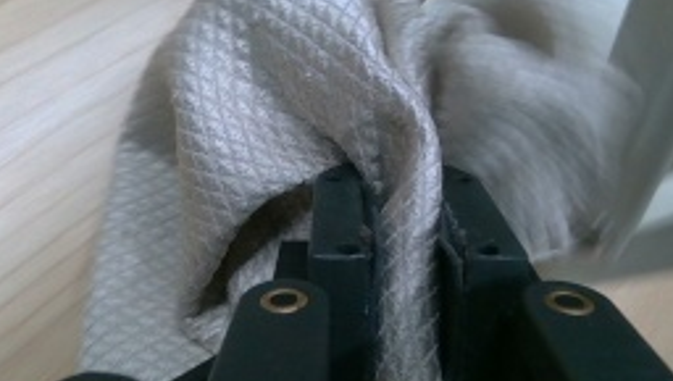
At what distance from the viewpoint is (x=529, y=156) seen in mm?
97

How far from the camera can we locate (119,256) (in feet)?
0.331

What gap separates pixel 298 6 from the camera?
98 millimetres

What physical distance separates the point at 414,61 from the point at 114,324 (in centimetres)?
6.8

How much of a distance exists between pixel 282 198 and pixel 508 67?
1.82 inches

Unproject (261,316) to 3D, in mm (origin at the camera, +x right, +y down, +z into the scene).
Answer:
(-9, 15, 68)

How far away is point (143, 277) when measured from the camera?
3.99 inches

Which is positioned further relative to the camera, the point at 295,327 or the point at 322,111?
the point at 322,111

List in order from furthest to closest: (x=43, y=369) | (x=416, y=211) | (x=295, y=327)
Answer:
(x=43, y=369), (x=416, y=211), (x=295, y=327)

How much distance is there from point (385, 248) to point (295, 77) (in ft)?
0.110

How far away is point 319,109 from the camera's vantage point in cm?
9.8

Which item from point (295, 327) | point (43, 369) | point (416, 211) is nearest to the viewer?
point (295, 327)

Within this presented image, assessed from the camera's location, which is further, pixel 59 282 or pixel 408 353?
pixel 59 282

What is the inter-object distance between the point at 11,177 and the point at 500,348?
0.335 ft

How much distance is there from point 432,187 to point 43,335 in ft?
0.270

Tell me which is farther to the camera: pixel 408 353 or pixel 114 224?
pixel 114 224

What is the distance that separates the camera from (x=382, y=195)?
0.314ft

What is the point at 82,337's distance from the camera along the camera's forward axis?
0.107 meters

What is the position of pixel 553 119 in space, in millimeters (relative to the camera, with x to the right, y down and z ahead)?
(37, -12, 98)

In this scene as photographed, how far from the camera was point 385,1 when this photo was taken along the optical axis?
0.340 ft

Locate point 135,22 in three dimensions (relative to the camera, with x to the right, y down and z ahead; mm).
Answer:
(-49, -41, 136)

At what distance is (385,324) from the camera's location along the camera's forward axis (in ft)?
0.281

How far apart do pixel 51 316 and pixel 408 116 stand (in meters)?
0.081
